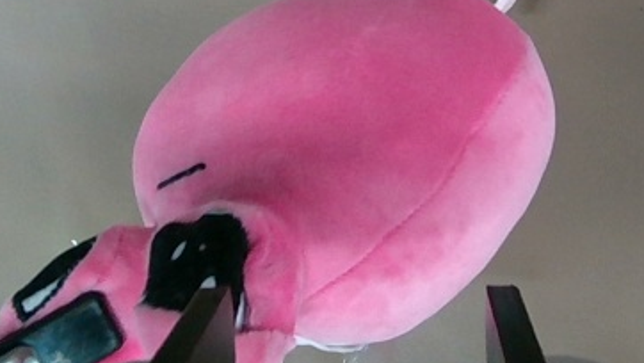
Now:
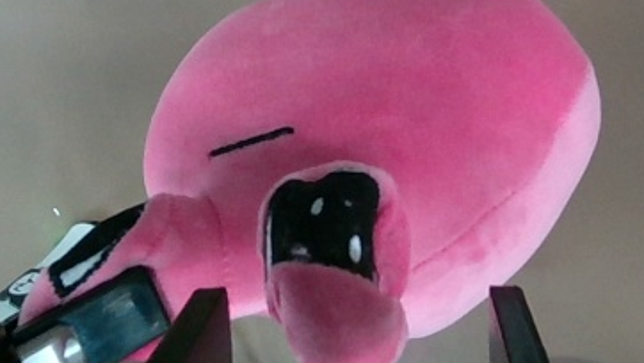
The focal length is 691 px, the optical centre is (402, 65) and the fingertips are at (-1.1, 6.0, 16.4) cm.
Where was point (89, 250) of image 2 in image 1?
[48, 278]
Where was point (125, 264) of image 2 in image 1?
[78, 290]
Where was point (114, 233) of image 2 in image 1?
[69, 263]
